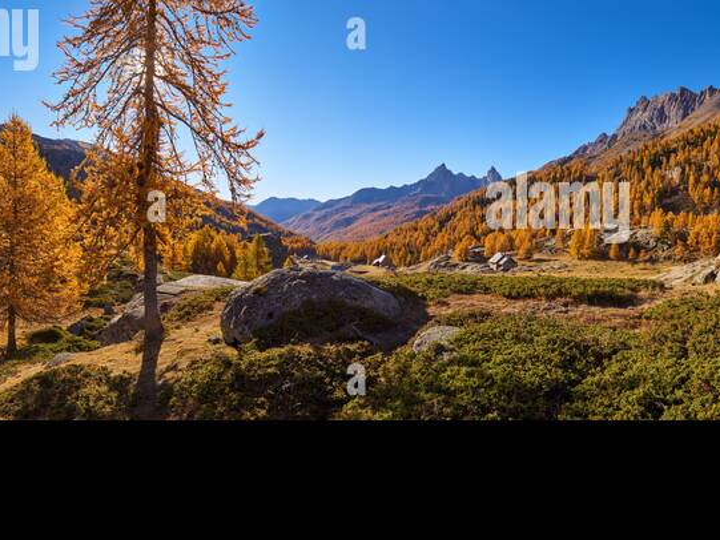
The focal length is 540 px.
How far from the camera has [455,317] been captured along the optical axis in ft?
58.3

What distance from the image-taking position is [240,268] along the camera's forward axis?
8729 centimetres

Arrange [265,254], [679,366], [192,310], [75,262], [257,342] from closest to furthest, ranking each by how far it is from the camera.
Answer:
[679,366] < [257,342] < [192,310] < [75,262] < [265,254]

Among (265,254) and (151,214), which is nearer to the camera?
(151,214)

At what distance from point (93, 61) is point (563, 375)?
14926 millimetres

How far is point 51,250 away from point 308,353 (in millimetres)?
22384

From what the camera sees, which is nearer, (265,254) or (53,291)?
(53,291)

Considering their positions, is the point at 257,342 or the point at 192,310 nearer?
the point at 257,342

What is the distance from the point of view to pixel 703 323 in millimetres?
13927

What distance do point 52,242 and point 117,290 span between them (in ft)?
125

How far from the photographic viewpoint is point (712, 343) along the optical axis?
11.8 meters

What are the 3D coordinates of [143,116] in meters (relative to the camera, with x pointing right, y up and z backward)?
(-5.32, 4.21, -18.03)

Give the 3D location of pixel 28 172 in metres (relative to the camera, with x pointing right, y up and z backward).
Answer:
(-13.80, 4.47, -32.01)

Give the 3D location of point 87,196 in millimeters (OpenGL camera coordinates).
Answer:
(-6777, 2026, -18640)

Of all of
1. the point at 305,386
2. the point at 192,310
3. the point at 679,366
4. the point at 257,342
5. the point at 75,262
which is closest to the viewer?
the point at 679,366

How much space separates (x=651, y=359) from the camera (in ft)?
36.9

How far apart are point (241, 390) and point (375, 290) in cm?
700

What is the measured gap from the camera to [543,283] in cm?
2210

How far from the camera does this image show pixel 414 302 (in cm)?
2119

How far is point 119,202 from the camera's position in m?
18.1

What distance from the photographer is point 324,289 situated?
62.7 ft

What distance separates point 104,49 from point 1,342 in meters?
33.6

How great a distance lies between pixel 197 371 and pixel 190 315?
439 inches
